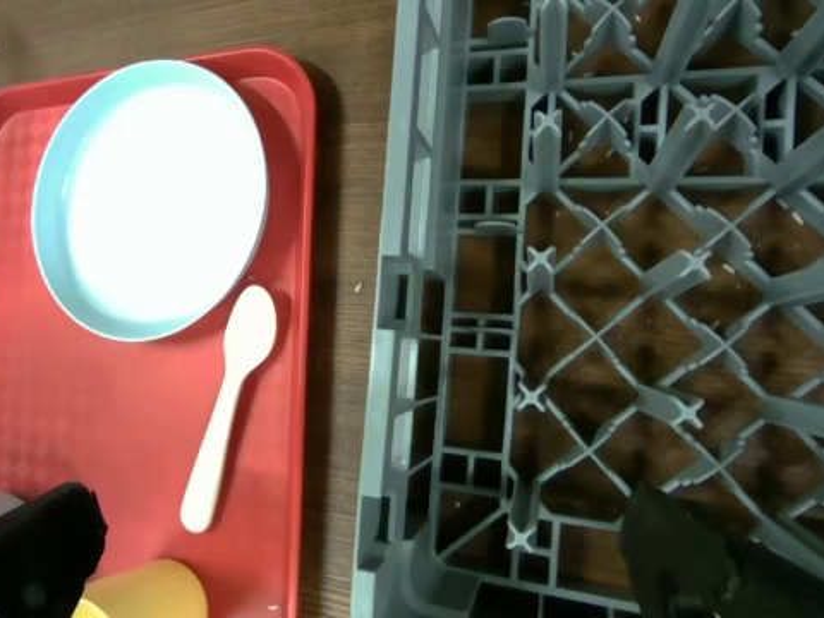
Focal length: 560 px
the plate at 153,198 side relative to gripper (left/right):
Left
